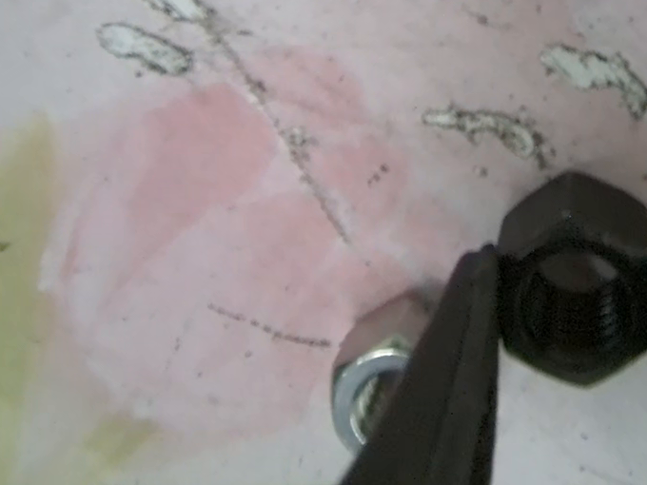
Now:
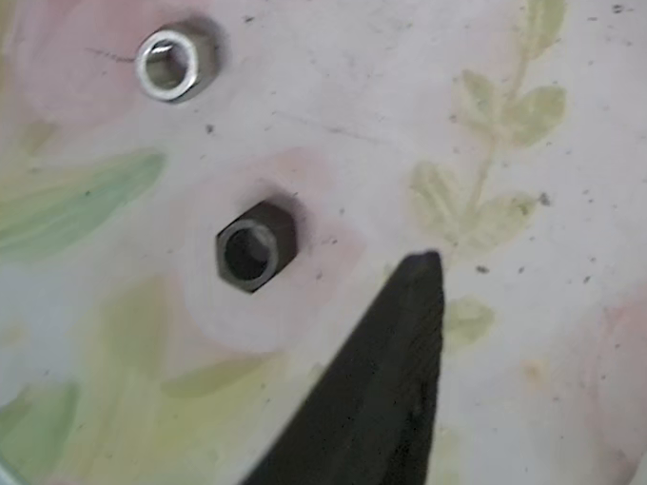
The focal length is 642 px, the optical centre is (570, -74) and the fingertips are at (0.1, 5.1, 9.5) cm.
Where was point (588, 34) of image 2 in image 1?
out of view
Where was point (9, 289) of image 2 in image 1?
out of view
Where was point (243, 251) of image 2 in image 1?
out of view
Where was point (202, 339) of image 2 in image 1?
out of view
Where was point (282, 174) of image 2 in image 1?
out of view
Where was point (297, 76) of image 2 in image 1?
[633, 418]
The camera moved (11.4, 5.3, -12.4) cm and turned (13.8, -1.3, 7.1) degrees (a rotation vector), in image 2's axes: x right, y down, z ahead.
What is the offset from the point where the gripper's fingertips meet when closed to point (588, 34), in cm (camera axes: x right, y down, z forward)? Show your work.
Same point in image 1: out of view, so can't triangulate
Depth ≈ 20.5 cm
Right of the camera ≈ 0.6 cm
Down from the camera ≈ 3.2 cm
Offset = (right, down, depth) − fingertips = (0.6, 3.2, 20.5) − (0.1, 5.1, 9.5) = (0.5, -1.9, 11.0) cm
Would the fingertips close on that exact spot? no
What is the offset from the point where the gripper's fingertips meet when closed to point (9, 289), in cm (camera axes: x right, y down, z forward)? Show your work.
Same point in image 1: out of view, so can't triangulate
Depth ≈ 21.1 cm
Right of the camera ≈ -18.6 cm
Down from the camera ≈ 11.2 cm
Offset = (right, down, depth) − fingertips = (-18.6, 11.2, 21.1) − (0.1, 5.1, 9.5) = (-18.7, 6.1, 11.6) cm
Would the fingertips close on that exact spot? no
